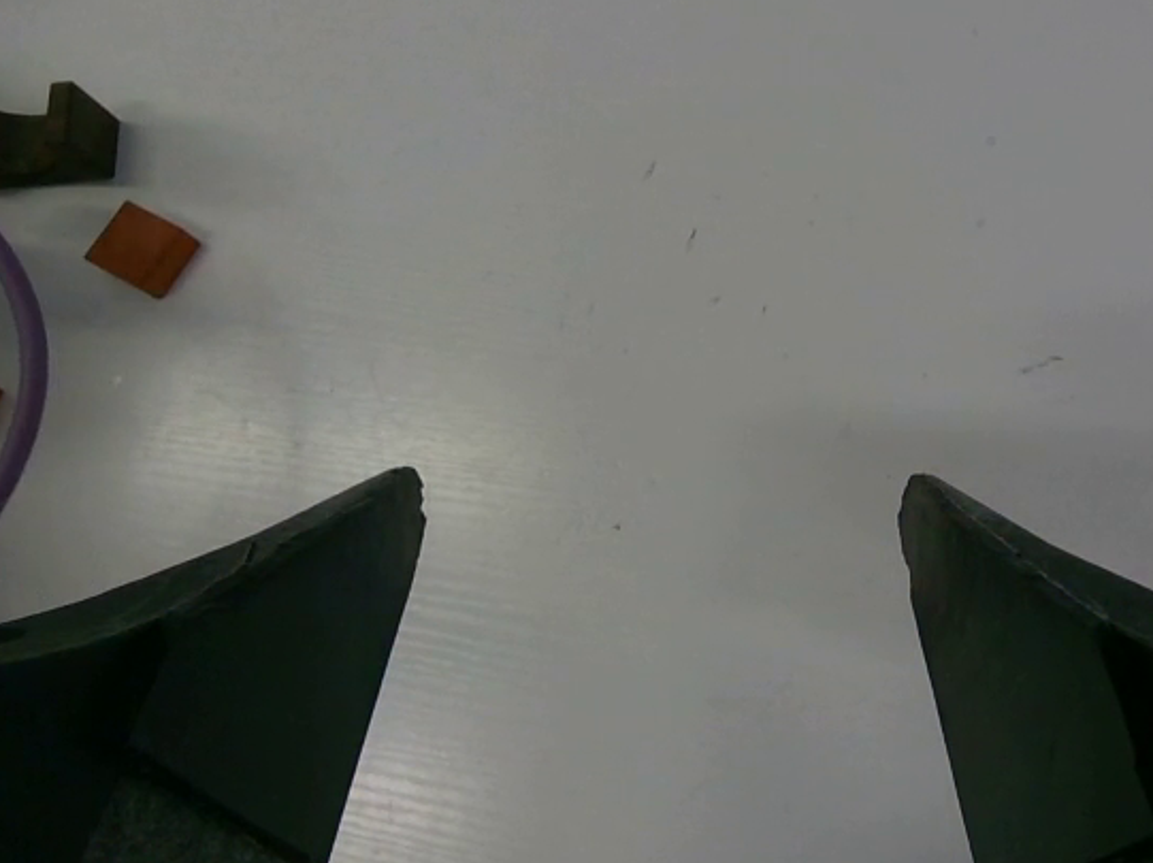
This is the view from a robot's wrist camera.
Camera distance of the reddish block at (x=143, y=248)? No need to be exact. 34 cm.
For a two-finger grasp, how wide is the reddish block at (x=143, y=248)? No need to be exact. 3 cm.
